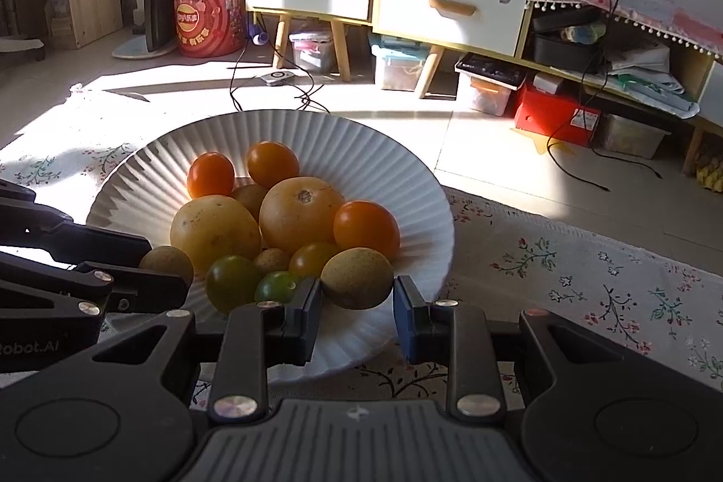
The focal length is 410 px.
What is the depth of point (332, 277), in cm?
13.9
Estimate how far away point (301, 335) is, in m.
0.094
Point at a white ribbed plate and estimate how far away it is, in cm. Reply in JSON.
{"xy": [139, 200], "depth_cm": 22.9}
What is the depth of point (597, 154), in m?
0.990
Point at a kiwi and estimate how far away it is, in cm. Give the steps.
Location: (358, 277)
Opposite edges: (357, 247), (357, 309)
Span in the image = 309 - 247 = 62 px
Actual span ≈ 2.2 cm
Depth = focal length * actual span / span in the image = 410 * 2.2 / 62 = 14.5 cm
